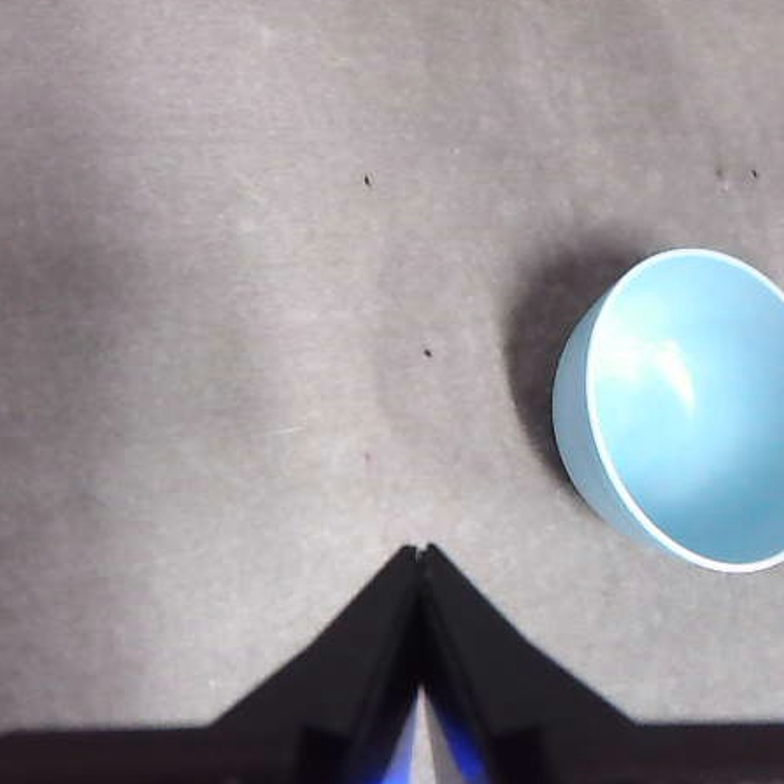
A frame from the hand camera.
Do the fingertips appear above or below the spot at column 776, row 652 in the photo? Above
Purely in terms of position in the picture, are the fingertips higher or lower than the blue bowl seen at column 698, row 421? Lower
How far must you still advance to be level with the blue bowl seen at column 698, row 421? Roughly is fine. 21 centimeters
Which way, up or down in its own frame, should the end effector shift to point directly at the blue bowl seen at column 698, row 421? Down
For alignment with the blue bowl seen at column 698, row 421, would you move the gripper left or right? Right
